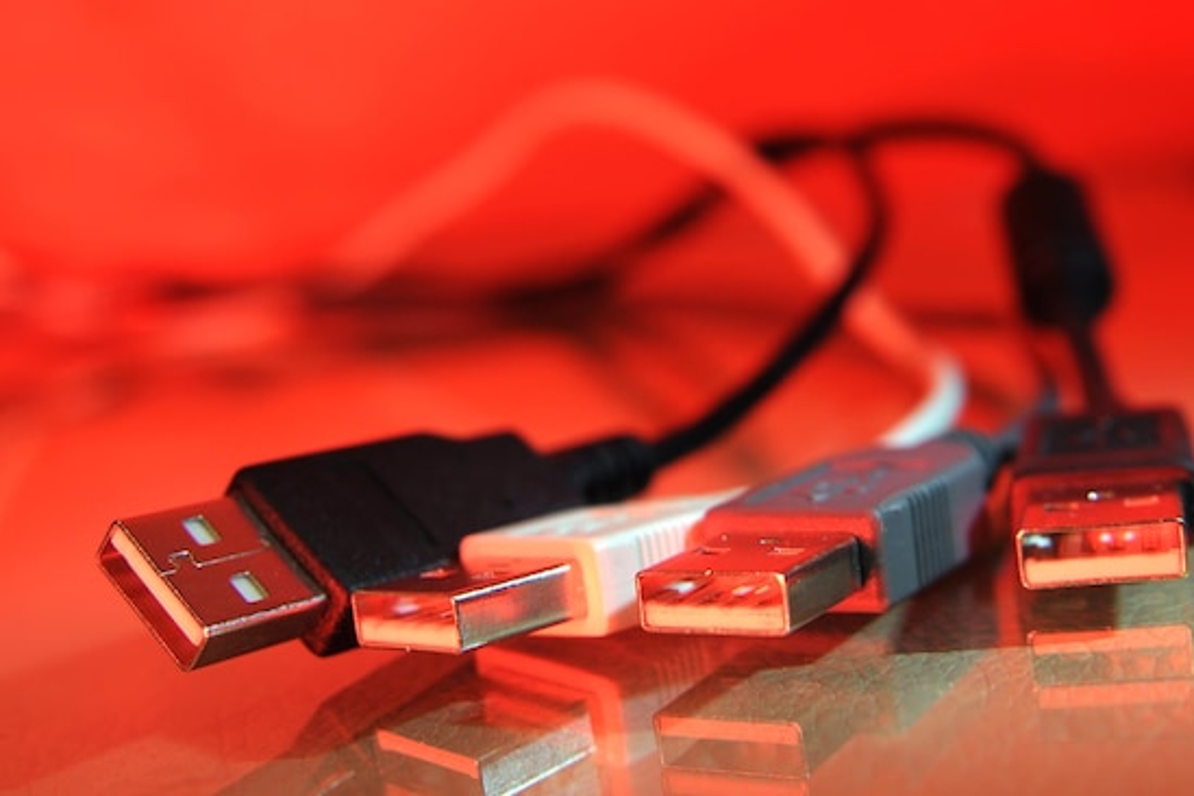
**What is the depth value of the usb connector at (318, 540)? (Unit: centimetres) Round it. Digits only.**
18

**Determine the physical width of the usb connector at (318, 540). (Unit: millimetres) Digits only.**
15

